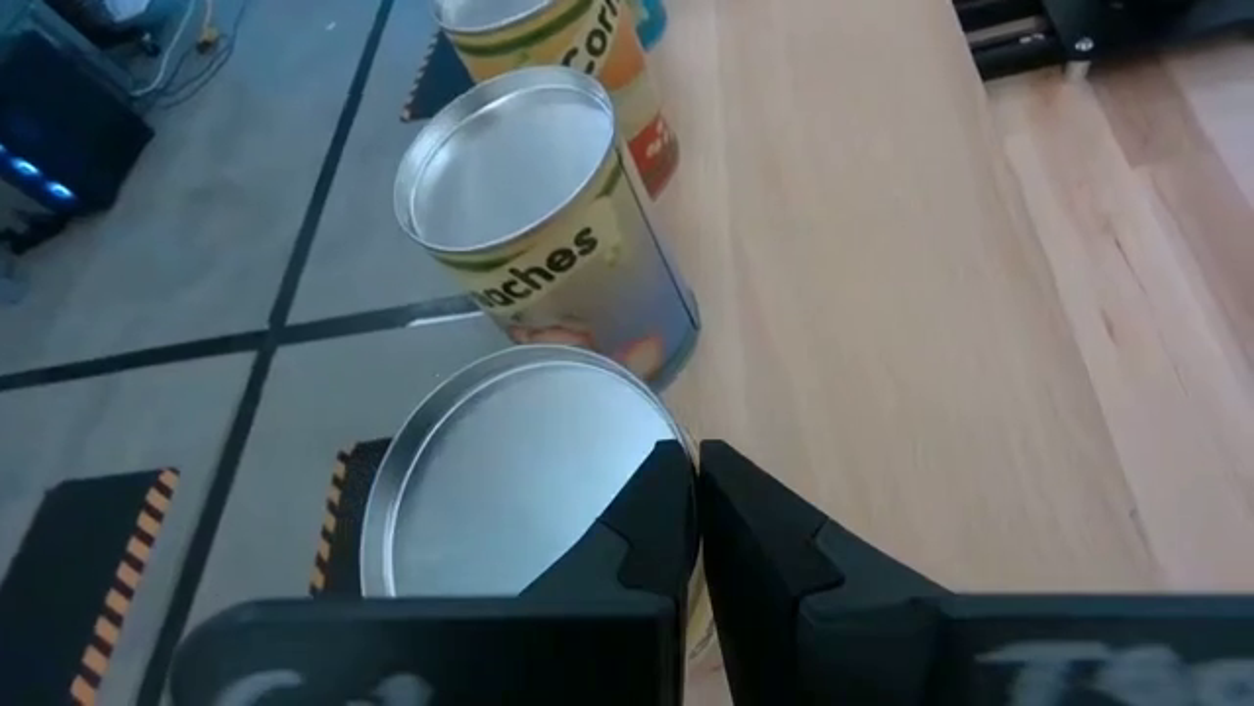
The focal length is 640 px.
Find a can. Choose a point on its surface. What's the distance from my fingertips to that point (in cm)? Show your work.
Where the fingertips would meet: pixel (692, 471), depth ≈ 11.0 cm
Can: pixel (516, 202), depth ≈ 16.5 cm
Forward = object depth − fingertip depth = 16.5 − 11.0 = 5.5 cm
Right of the fingertips ≈ -4.1 cm
Down from the fingertips ≈ -6.0 cm
Total distance = √(forward² + right² + down²) = √(5.5² + (-4.1)² + (-6.0)²) = 9.1 cm
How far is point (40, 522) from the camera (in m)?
1.727
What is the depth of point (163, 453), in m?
1.711
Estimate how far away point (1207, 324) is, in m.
0.315
